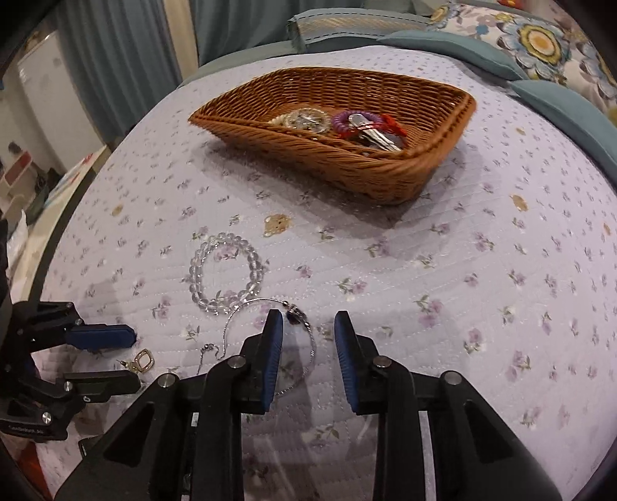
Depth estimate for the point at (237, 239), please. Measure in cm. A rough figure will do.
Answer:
17 cm
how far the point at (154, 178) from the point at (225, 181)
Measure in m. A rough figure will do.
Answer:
0.12 m
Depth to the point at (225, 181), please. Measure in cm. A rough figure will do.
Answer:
22 cm
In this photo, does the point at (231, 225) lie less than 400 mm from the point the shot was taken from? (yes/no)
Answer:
yes
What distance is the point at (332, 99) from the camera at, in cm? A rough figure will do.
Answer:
27 cm
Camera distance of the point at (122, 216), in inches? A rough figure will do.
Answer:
8 in
